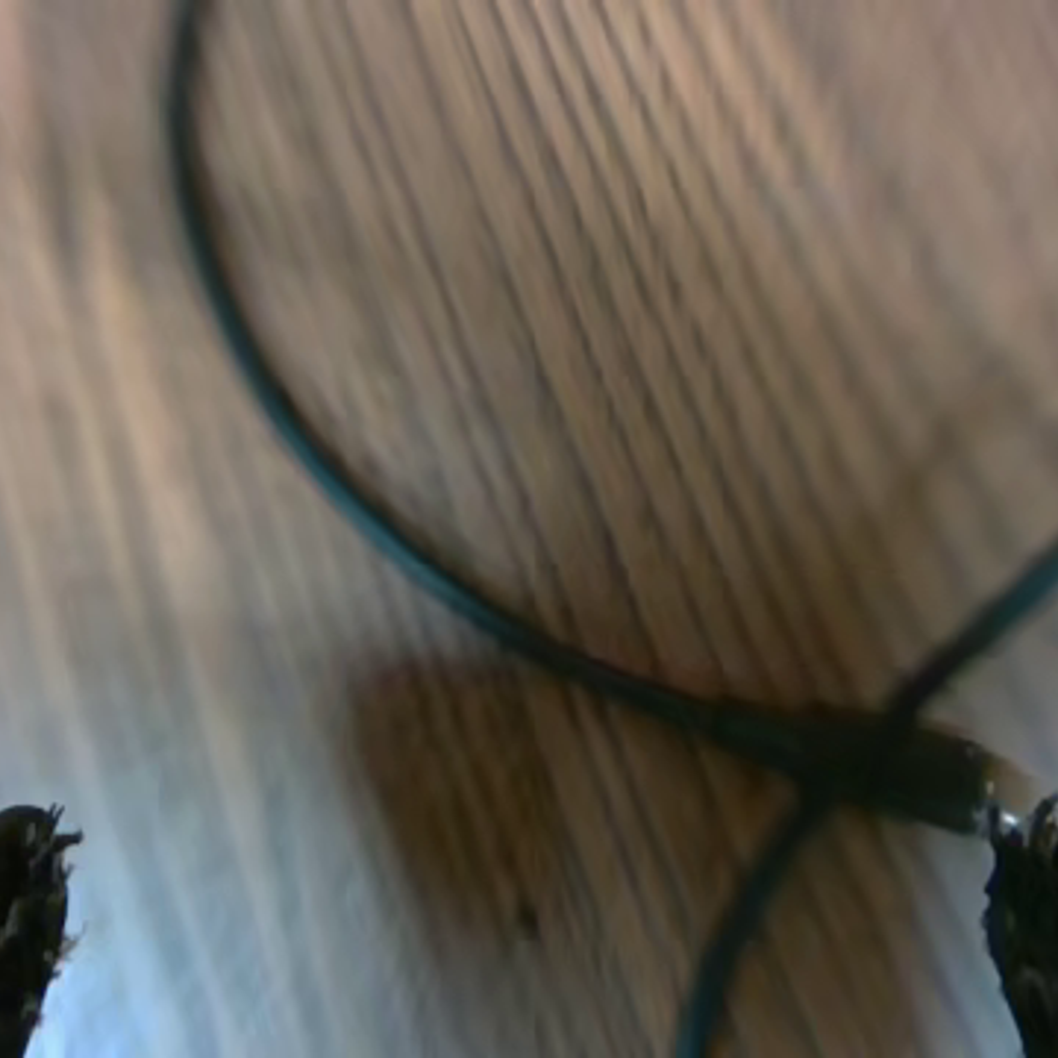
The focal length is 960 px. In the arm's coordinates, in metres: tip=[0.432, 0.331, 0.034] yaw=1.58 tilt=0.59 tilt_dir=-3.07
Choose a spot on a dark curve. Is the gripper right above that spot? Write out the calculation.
Dark curve: at (839, 777)
Going straight down, the gripper lands at: (541, 814)
Error right in the picture ≈ 0.039 m
Error up in the picture ≈ 0.006 m
Picture right, in the arm's axes = (cos(yaw), sin(yaw)) = (cos(1.58), sin(1.58)) = (-0.009, 1.000)
Picture up, in the arm's axes = (-sin(yaw), cos(yaw)) = (-1.000, -0.009)
Move = error right × picture right + error up × picture up = 0.039 × (-0.009, 1.000) + 0.006 × (-1.000, -0.009) = (-0.006, 0.039) m
New position = tip + move = (0.432, 0.331) + (-0.006, 0.039) = (0.426, 0.370) m
Distance to move = √((-0.006)² + 0.039²) = 0.039 m
Lined up (within 0.02 m)? 0.039 ≥ 0.02, so no
